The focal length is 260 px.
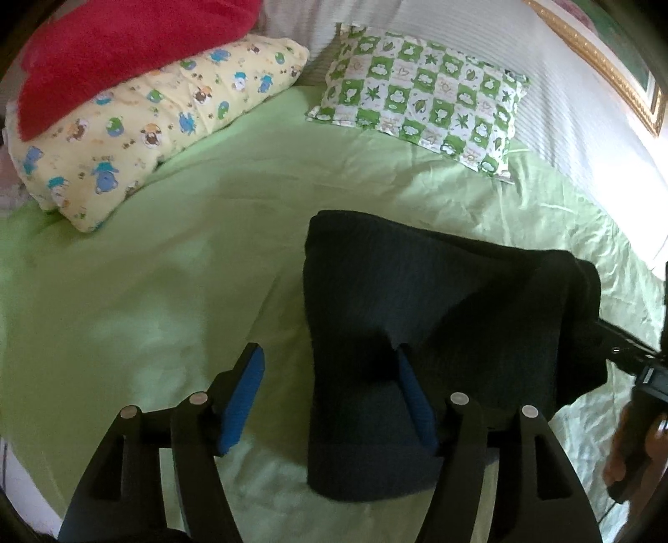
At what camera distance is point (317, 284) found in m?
0.135

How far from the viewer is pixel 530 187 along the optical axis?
0.349 meters

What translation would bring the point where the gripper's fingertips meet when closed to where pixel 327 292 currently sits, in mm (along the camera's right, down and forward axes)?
(-2, -28, 1)

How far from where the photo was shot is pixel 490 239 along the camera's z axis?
0.262 m

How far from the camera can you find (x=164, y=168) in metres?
0.252

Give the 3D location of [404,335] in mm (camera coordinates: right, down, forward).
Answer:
(38, 29, 128)

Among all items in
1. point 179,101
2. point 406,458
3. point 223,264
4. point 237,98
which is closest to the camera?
point 406,458

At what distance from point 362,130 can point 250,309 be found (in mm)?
334

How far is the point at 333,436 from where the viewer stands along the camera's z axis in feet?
0.336

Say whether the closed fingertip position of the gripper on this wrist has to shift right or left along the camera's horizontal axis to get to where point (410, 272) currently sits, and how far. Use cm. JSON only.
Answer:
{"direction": "right", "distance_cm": 4.4}

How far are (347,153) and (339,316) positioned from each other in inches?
10.37

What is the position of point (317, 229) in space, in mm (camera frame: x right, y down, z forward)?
(-8, -28, 145)

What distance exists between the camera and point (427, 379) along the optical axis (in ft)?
0.278

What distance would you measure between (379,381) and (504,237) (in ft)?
0.883

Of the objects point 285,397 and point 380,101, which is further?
point 380,101

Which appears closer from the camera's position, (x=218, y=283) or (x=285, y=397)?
(x=285, y=397)

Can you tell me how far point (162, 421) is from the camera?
0.063m

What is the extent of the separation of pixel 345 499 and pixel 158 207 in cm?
28.3

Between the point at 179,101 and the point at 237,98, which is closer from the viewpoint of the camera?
the point at 179,101

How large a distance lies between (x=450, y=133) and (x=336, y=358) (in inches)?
15.28

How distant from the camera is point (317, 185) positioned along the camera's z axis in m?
0.264

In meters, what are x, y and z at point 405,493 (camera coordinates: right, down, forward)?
(0.038, 0.108, 0.092)

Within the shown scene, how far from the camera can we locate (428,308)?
136mm

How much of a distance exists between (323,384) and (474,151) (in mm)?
414

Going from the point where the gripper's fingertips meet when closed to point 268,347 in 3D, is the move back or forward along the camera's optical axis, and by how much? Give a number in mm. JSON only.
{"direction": "forward", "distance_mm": 29}

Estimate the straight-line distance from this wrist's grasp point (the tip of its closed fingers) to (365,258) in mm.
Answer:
49

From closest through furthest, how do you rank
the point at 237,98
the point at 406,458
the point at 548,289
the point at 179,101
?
1. the point at 406,458
2. the point at 548,289
3. the point at 179,101
4. the point at 237,98
